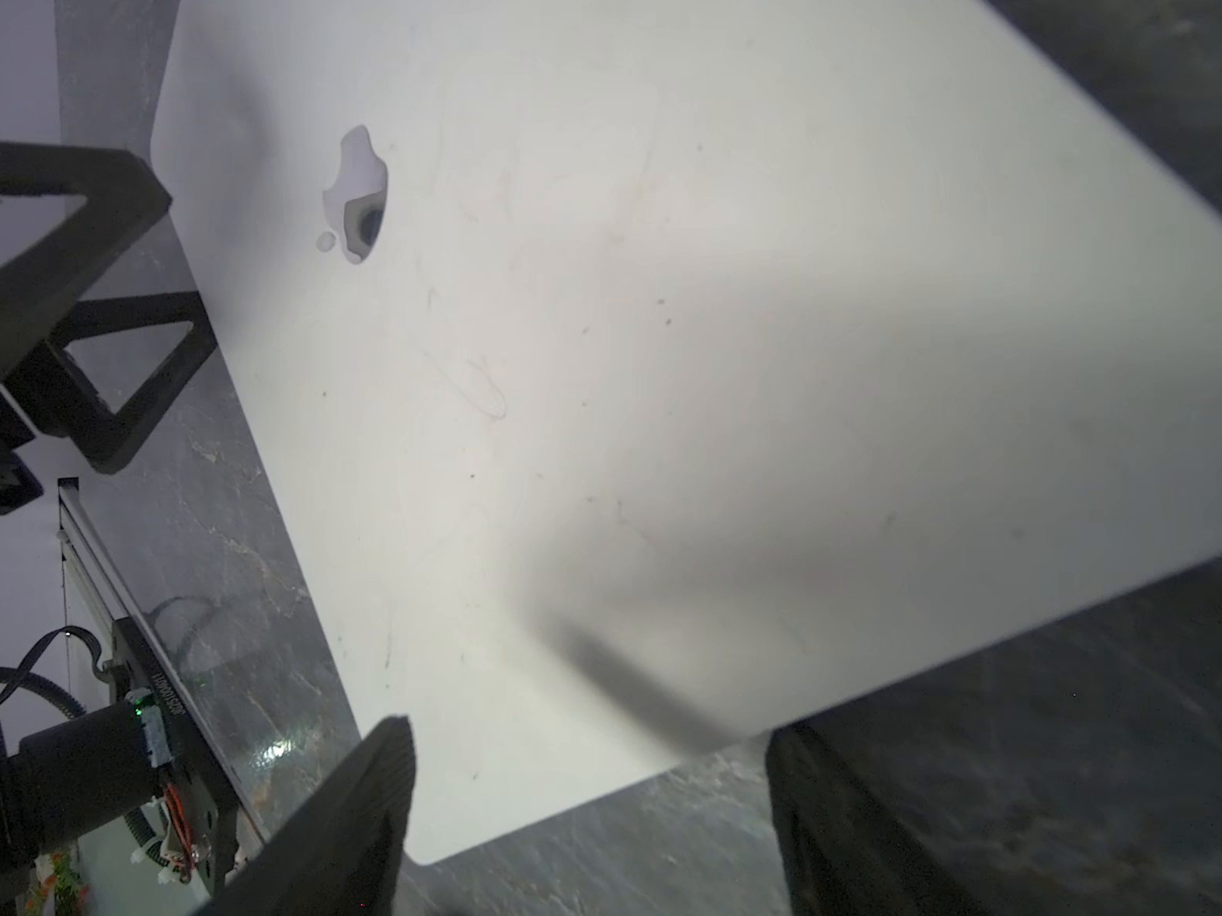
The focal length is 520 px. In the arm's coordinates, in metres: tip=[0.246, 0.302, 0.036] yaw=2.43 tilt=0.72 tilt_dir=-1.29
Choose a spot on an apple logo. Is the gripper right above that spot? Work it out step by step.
Apple logo: at (356, 196)
Going straight down, the gripper lands at: (641, 704)
Error right in the picture ≈ -0.086 m
Error up in the picture ≈ 0.111 m
Picture right, in the arm's axes = (cos(yaw), sin(yaw)) = (cos(2.43), sin(2.43)) = (-0.757, 0.653)
Picture up, in the arm's axes = (-sin(yaw), cos(yaw)) = (-0.653, -0.757)
Move = error right · picture right + error up · picture up = -0.086 · (-0.757, 0.653) + 0.111 · (-0.653, -0.757) = (-0.007, -0.140) m
New position = tip + move = (0.246, 0.302) + (-0.007, -0.140) = (0.239, 0.162) m
Length of the move = √((-0.007)² + (-0.140)²) = 0.140 m
Lined up (within 0.02 m)? 0.140 ≥ 0.02, so no
